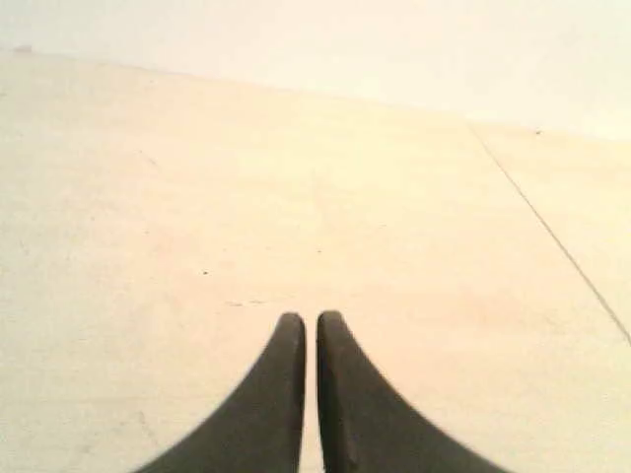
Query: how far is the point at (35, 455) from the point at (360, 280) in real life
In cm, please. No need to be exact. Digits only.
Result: 24
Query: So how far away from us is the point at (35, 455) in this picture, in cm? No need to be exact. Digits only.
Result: 24
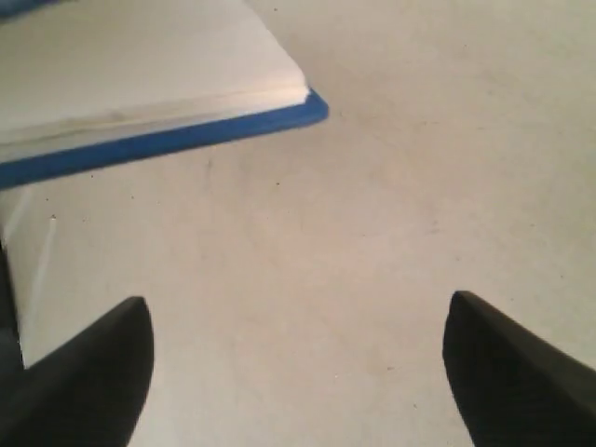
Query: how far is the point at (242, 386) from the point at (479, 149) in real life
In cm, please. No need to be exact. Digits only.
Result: 15
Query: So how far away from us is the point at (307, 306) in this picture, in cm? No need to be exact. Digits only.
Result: 21
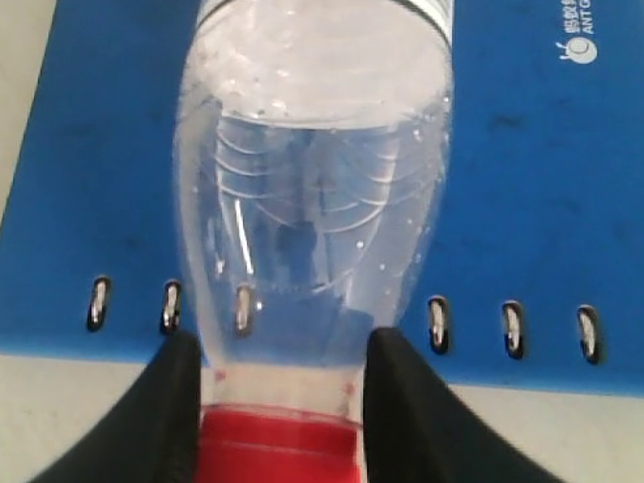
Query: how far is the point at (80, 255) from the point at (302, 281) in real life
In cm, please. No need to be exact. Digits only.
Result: 8
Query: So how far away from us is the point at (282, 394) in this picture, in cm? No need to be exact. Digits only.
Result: 10
